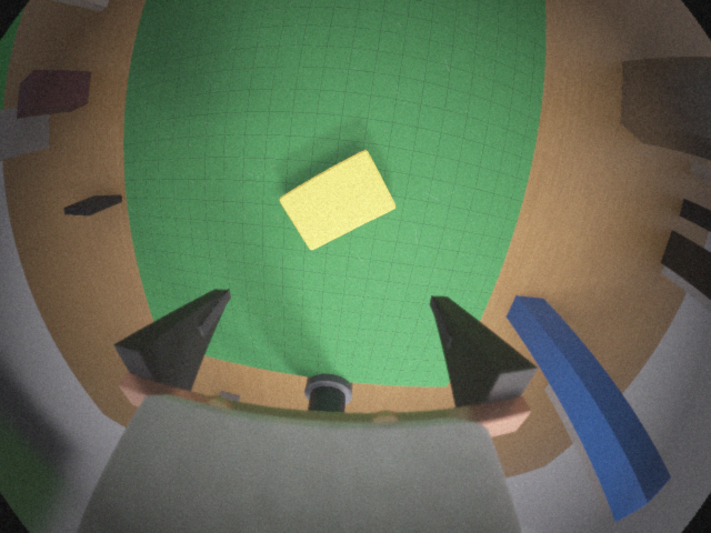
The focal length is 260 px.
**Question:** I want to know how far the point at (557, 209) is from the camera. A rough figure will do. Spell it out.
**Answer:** Forty-five inches.

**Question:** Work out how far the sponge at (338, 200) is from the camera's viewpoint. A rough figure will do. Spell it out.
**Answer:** Eleven inches.

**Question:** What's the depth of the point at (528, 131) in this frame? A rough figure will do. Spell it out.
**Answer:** Ten inches.

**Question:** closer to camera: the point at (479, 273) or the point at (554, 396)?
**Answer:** The point at (479, 273).

